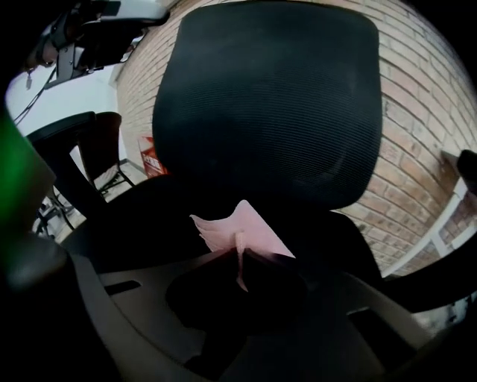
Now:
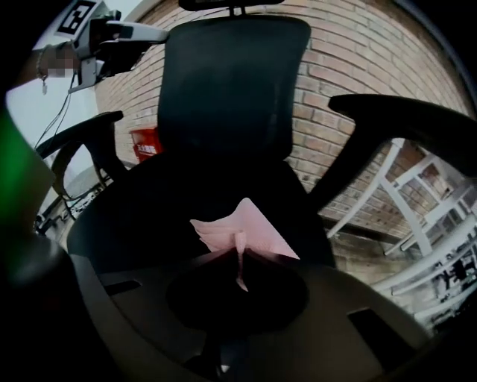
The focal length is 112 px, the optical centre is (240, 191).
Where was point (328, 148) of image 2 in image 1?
[384, 190]
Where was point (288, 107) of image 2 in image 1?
[377, 134]
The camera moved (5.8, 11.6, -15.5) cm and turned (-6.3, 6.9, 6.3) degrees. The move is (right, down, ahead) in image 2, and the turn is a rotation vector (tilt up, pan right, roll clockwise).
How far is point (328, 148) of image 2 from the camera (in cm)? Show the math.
In image 1: (384, 190)
Lens distortion: too large to triangulate
Estimated depth: about 44.2 cm
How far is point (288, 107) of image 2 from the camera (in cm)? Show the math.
In image 1: (377, 134)
Lens distortion: too large to triangulate
Estimated depth: about 26.7 cm
